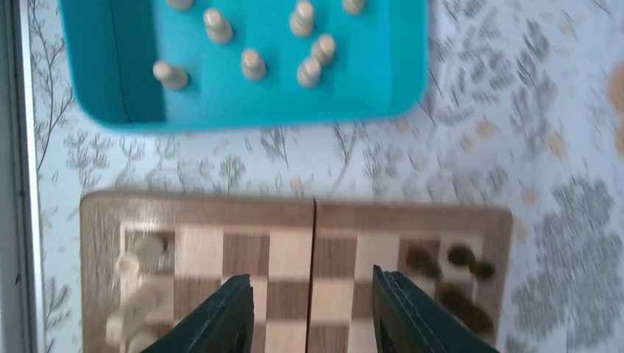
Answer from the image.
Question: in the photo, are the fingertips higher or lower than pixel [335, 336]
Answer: Higher

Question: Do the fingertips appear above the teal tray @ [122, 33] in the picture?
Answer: No

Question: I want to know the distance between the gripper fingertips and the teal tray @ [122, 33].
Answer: Approximately 20.9 centimetres

